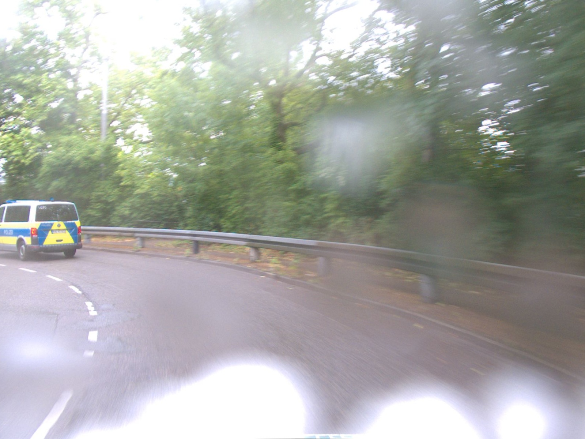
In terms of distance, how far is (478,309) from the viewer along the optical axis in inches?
320

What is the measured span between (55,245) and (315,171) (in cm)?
937

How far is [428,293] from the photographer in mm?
8970

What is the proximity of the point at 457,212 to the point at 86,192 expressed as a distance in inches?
867

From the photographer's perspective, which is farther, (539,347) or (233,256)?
(233,256)

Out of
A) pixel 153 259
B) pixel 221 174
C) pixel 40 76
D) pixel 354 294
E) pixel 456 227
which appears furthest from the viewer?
pixel 40 76

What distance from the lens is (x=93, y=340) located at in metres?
7.51

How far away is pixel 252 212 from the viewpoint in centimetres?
2175

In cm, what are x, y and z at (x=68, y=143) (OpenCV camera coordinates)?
(-1073, -349, 2842)

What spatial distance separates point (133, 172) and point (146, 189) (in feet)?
4.39

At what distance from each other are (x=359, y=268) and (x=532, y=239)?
17.6 ft

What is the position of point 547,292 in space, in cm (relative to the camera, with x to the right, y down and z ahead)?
(276, 75, 635)

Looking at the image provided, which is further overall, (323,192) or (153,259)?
(153,259)

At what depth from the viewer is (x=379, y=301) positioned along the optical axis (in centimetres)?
932

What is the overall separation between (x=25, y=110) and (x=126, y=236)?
306 inches

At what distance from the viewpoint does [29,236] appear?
20.1 metres

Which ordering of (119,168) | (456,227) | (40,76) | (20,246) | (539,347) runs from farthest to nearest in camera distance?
(40,76), (119,168), (20,246), (456,227), (539,347)

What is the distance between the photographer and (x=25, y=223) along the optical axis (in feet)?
66.1

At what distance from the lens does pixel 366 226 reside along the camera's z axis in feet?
49.8

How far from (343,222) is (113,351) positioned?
10.2m

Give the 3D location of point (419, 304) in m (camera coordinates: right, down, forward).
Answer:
(1.87, 1.20, 8.70)

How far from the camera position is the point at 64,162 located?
28363 mm
